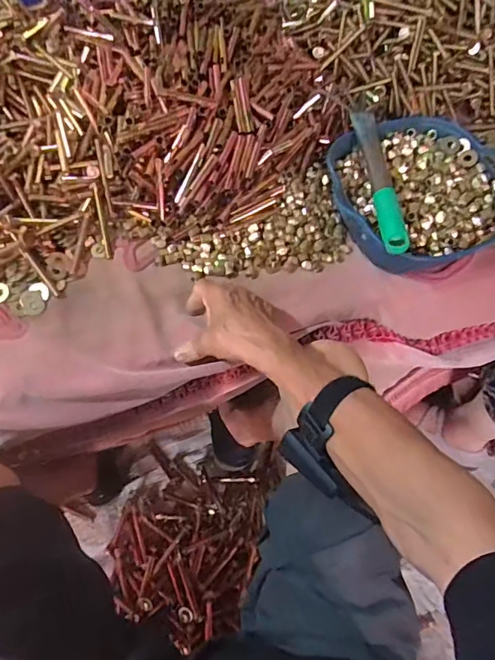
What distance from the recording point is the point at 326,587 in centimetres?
46.9

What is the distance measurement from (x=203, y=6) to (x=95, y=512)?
90.0 cm

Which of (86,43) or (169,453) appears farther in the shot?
(169,453)

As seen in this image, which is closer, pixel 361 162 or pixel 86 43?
pixel 361 162

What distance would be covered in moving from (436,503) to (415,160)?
0.470 metres

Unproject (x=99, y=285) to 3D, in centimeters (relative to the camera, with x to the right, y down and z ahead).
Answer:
(-18.6, -5.6, 61.9)

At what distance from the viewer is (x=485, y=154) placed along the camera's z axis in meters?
0.641

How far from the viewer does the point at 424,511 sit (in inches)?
12.91

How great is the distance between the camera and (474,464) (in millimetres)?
978

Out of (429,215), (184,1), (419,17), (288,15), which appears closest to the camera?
(429,215)

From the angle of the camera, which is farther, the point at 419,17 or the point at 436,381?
the point at 436,381

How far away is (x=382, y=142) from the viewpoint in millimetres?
648

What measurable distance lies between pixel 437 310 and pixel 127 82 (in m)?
0.572

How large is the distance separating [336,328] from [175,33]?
0.559m

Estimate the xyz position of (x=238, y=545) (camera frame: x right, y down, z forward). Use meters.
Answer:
(-0.016, 0.371, 0.846)

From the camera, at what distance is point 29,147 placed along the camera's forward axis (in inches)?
26.50

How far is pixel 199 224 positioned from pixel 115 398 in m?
0.252

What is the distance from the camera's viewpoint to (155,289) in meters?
0.614

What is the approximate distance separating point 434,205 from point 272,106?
283 millimetres

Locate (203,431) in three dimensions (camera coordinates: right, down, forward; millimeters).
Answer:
(-89, 205, 994)

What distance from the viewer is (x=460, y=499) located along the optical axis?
321 mm

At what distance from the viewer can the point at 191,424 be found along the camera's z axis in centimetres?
100.2

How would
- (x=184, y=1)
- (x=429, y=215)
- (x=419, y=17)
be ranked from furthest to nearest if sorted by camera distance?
(x=184, y=1) → (x=419, y=17) → (x=429, y=215)
